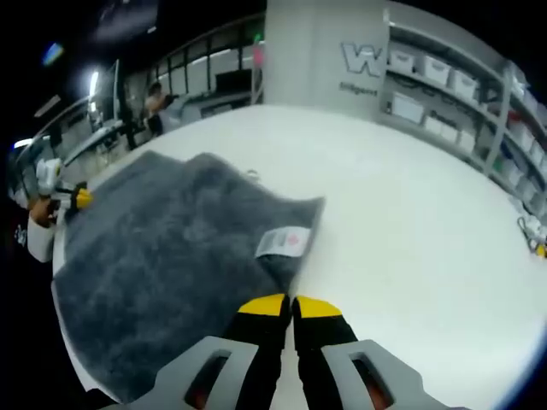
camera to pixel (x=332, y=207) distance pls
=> 0.24 m
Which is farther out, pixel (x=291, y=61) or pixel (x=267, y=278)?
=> Pixel (x=291, y=61)
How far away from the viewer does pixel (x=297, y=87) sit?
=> 2.16 m
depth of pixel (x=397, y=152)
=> 0.45 m
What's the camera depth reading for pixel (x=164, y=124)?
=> 1.89 m
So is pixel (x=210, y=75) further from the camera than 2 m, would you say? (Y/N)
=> Y
